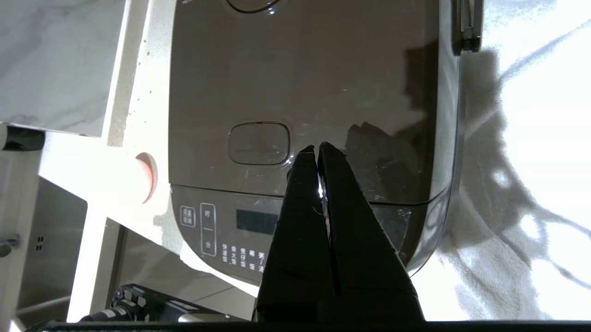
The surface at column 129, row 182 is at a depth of 63.1 centimetres.
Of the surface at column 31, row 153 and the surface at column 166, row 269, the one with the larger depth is the surface at column 31, row 153.
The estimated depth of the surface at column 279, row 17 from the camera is 21.1 centimetres.
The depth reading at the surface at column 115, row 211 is 65.2 centimetres.
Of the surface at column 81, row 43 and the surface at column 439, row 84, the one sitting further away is the surface at column 81, row 43.
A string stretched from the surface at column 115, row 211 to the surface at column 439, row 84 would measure 70.2 centimetres.
